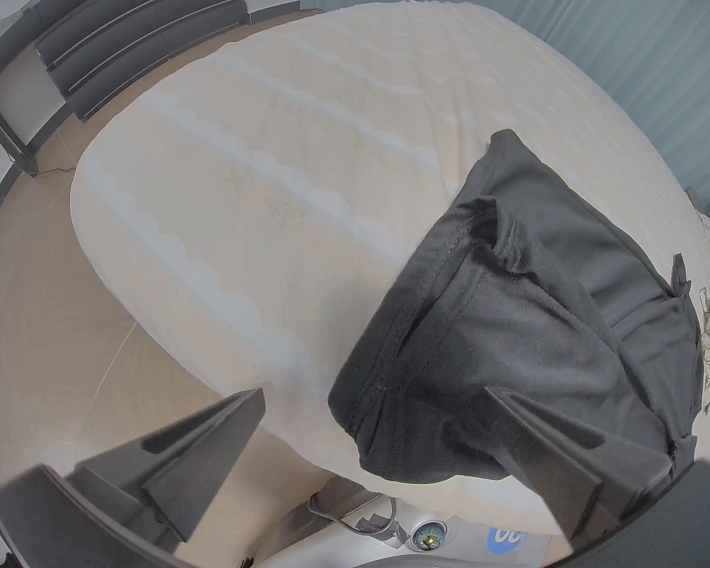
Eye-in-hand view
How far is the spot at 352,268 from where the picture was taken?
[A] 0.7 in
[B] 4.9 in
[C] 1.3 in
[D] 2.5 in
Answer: [B]
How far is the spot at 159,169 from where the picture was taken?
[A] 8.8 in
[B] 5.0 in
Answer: [B]
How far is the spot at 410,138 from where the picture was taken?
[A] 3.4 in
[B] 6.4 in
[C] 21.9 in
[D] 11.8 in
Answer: [B]
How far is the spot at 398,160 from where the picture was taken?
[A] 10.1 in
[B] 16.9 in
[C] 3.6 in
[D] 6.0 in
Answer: [D]
